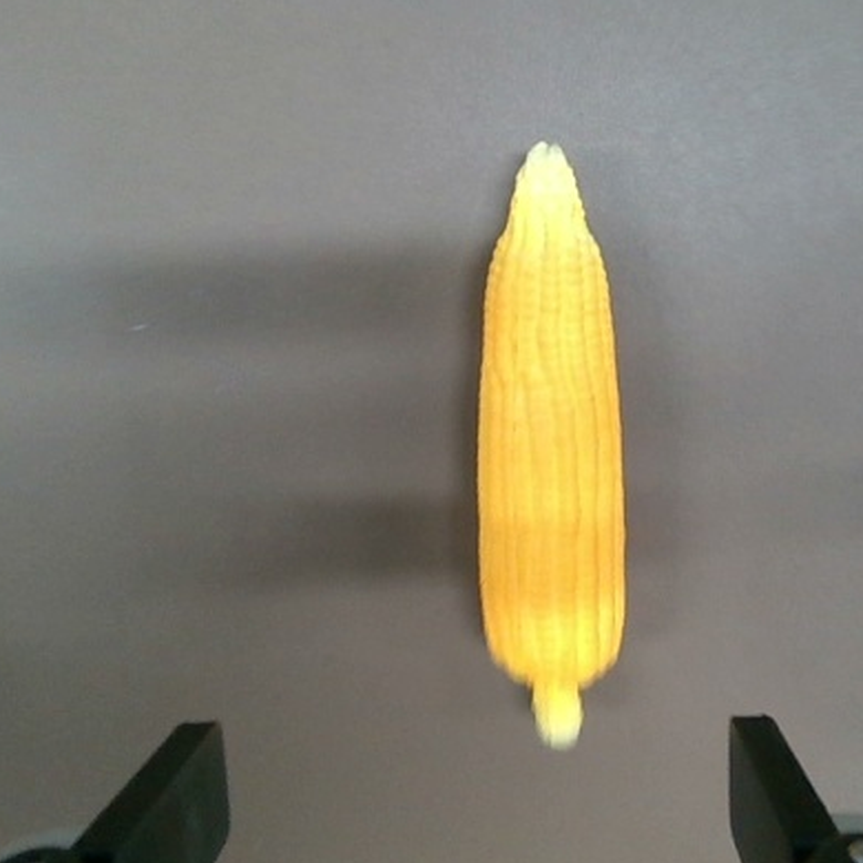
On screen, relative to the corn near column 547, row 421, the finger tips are lower.
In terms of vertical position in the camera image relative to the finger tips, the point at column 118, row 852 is further down.
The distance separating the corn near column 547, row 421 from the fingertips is 12.0 cm.
